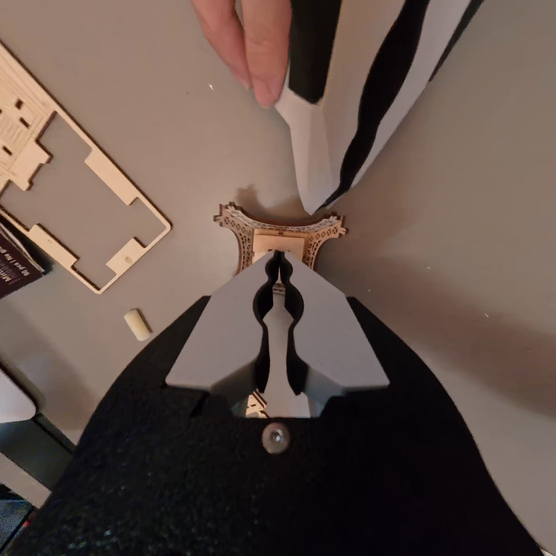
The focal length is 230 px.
For pixel column 519, row 445 versus pixel column 430, row 402, closer to the camera is pixel column 430, row 402.
The range offset of pixel column 226, row 91 beyond pixel column 338, row 329 is forty-five millimetres.
Out of pixel column 220, row 133 and pixel column 514, row 430, the one further from the camera is pixel column 514, row 430.
The Euclidean distance from pixel column 338, row 329 to pixel column 430, row 402 measures thirty-one millimetres.
